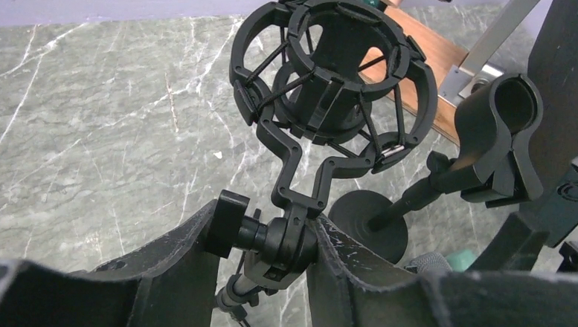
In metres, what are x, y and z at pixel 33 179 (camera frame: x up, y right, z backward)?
(-0.018, -0.299, -0.360)

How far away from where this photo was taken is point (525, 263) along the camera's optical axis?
0.609 feet

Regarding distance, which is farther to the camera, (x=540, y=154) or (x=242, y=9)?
(x=242, y=9)

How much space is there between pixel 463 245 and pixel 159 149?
1.446 ft

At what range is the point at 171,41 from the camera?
50.6 cm

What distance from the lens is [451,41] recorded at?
68.0 centimetres

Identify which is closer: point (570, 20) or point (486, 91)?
point (486, 91)

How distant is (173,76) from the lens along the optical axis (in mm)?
475

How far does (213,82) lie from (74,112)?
193mm

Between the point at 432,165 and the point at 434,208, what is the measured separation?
226 mm

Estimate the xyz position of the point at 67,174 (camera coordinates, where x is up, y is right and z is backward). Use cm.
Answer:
(-1.3, -26.6, -37.3)

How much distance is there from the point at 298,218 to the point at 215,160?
0.326 meters

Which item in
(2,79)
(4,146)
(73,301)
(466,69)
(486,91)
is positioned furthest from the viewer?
(466,69)

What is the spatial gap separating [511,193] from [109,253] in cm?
37.9

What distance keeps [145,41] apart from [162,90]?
0.098 metres

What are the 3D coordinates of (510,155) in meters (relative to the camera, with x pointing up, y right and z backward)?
(0.005, 0.154, -0.227)

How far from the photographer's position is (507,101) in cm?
25.3

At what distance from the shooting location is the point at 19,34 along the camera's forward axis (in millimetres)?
447

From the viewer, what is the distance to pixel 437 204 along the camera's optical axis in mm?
479

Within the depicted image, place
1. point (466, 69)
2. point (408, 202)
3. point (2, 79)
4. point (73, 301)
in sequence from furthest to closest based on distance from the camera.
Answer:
point (466, 69), point (2, 79), point (408, 202), point (73, 301)

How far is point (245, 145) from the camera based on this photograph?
1.473 feet

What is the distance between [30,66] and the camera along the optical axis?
1.403 feet

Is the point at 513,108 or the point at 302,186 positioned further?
the point at 302,186
